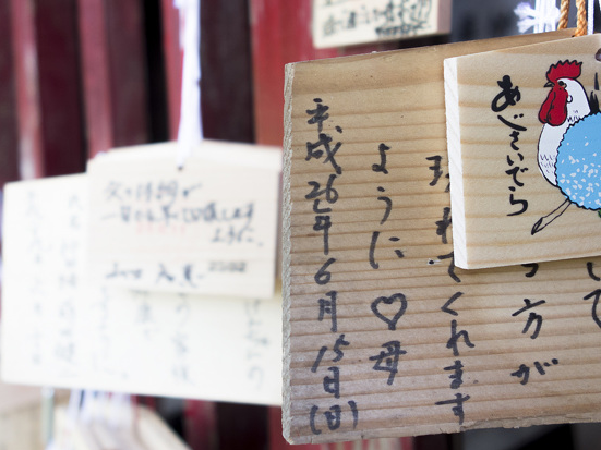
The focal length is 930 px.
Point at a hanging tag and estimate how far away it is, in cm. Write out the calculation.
Pixel: (365, 229)
Edges: (332, 436), (393, 51)
Apparent size = sqrt((393 - 332)^2 + (436 - 51)^2) = 390 px
True size ≈ 14.0 cm
Depth = focal length * true size / apparent size = 930 * 14.0 / 390 = 33.4 cm
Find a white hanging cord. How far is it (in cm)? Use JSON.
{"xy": [189, 5], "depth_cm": 57.4}
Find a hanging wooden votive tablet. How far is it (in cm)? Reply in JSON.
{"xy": [592, 149], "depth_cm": 33.0}
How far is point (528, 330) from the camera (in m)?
0.336
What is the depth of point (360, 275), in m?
0.334
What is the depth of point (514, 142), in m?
0.326
